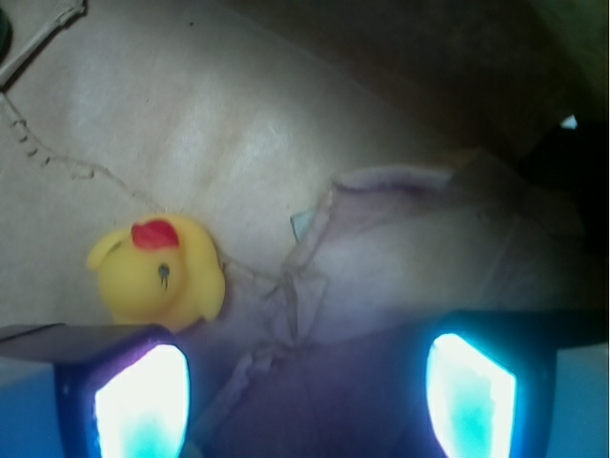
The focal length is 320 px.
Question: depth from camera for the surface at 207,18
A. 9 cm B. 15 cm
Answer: A.

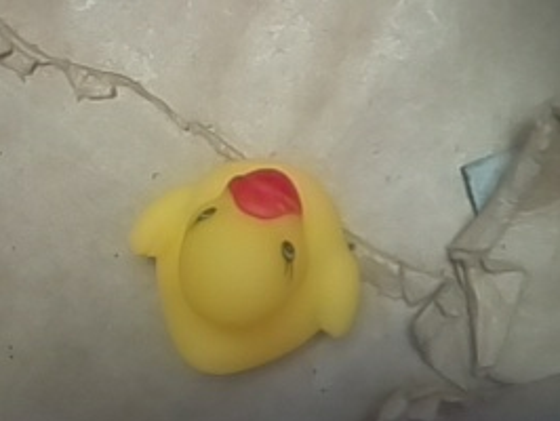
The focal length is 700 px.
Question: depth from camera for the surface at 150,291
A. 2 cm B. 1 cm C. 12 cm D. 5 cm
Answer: C.

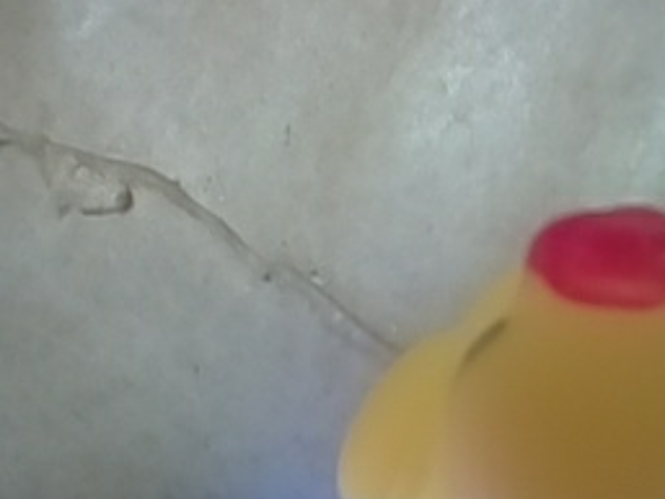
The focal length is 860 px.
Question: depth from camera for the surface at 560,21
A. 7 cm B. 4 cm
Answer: A.

